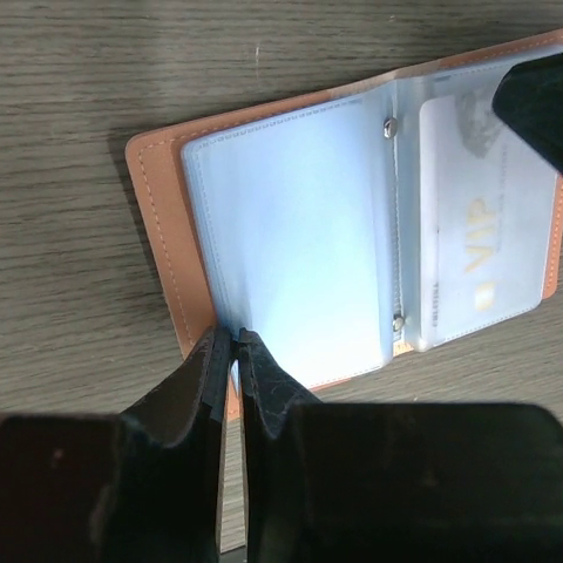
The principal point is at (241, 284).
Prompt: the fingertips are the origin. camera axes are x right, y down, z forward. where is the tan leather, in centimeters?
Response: [-2.0, -5.3, -2.6]

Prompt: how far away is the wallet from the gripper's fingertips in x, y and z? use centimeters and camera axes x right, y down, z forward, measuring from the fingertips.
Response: [4.3, -3.8, -0.3]

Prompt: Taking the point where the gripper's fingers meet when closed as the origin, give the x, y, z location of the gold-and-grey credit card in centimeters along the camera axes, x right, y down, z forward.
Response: [8.5, -5.0, 0.2]

